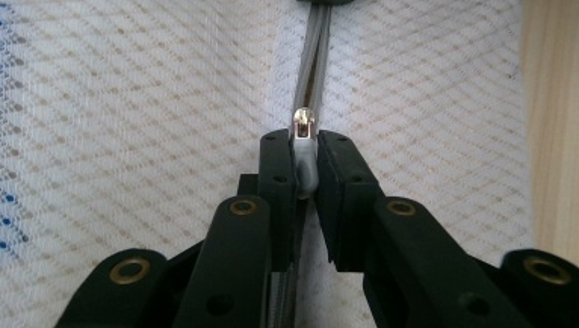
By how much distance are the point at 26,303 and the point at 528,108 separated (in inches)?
7.06

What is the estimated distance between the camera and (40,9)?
10.2 cm

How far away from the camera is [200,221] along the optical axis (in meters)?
0.103

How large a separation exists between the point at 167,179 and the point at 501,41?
13.4cm

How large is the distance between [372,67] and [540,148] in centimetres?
6.8

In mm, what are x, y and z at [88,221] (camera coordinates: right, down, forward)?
(-61, 18, 98)

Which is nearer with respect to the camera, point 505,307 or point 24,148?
point 505,307

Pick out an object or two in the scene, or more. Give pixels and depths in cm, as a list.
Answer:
- small metal slider (304,124): 9.8 cm

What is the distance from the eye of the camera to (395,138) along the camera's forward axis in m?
0.115

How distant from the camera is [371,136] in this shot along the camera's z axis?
4.49 inches

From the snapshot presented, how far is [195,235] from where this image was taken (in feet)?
0.334

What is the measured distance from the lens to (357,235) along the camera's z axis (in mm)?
67

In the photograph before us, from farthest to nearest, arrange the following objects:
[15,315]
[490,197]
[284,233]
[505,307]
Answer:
[490,197], [15,315], [284,233], [505,307]

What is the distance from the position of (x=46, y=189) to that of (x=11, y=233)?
0.015m

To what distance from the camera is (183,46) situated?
0.111m

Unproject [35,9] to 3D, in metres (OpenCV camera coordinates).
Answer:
(-0.082, -0.050, 0.102)

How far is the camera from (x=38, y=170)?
9.7cm
